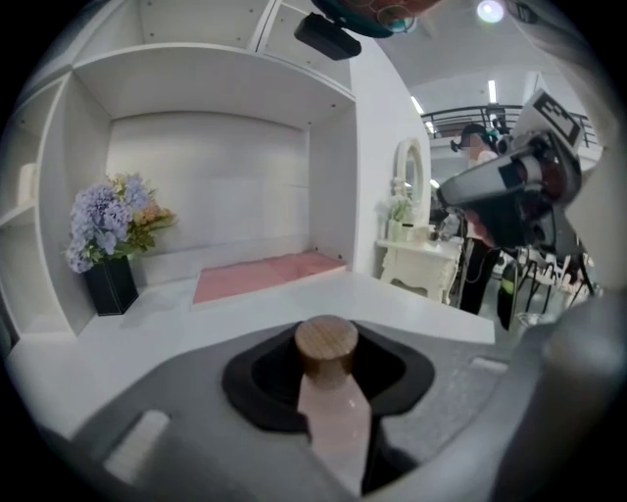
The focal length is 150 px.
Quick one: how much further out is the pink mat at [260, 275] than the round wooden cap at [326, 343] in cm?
~29.1cm

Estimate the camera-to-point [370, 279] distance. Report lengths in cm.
~38.0cm

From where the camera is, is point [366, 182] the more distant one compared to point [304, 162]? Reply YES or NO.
YES

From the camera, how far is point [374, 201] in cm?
~85.3cm

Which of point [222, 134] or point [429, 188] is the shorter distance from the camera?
point [222, 134]

